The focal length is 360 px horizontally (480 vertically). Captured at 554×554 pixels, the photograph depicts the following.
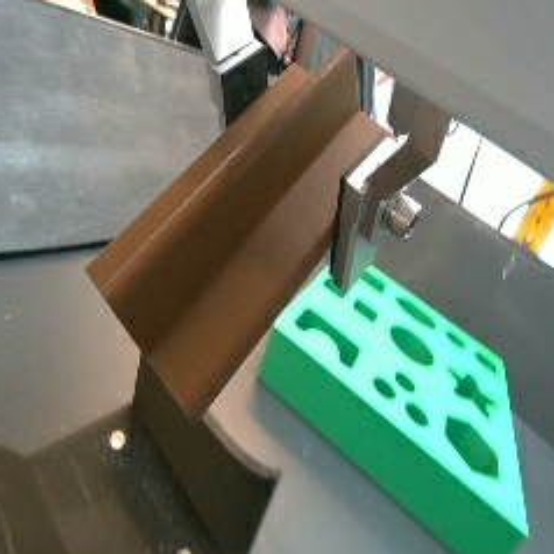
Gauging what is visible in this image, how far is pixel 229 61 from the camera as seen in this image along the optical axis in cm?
14.4

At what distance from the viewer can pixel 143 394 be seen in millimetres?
259

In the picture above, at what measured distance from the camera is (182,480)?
0.239m

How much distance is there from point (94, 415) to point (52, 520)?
0.217 feet

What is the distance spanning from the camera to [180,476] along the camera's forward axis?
24.0 centimetres

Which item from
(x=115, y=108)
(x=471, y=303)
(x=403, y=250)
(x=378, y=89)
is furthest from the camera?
(x=378, y=89)

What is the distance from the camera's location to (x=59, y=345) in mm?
289

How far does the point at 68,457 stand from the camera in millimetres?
225

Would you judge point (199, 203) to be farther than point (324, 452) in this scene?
No

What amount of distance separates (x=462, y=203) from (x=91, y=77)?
529mm

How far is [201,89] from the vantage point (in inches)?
21.37

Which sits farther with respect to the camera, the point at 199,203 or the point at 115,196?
the point at 115,196

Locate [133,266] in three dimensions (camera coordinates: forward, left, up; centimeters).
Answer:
(11.4, 4.5, 0.2)

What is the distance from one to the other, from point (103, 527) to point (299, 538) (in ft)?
0.422

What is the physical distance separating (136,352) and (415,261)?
419mm

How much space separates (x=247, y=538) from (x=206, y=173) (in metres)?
0.161

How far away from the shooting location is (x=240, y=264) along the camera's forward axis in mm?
139

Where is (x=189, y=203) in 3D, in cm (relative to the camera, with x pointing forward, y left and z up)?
(12.3, 3.0, 1.9)

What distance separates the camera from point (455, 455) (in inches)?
11.65

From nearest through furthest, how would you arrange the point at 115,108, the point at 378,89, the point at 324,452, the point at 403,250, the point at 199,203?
the point at 199,203, the point at 324,452, the point at 115,108, the point at 403,250, the point at 378,89

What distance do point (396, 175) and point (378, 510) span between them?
0.253m

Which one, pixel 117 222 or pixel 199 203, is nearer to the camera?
pixel 199 203

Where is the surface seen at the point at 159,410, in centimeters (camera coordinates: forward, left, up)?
(24.8, 8.0, -6.9)
